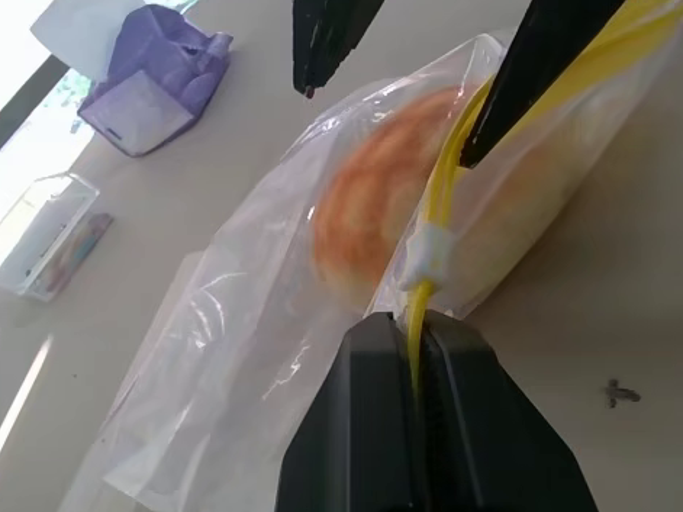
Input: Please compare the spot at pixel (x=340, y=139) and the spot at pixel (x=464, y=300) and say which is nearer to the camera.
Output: The spot at pixel (x=464, y=300)
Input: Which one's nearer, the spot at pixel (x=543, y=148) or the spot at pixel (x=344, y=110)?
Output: The spot at pixel (x=543, y=148)
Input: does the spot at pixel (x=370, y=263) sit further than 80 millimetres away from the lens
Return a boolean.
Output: True
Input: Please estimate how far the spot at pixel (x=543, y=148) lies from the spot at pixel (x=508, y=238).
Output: Roughly 27 millimetres
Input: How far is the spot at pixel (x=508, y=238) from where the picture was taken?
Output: Roughly 163 millimetres
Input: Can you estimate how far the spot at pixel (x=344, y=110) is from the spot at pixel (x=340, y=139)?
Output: Roughly 45 millimetres
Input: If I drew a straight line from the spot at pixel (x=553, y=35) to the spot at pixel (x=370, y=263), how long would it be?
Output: Roughly 91 millimetres
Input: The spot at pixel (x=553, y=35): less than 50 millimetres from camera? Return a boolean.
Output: False
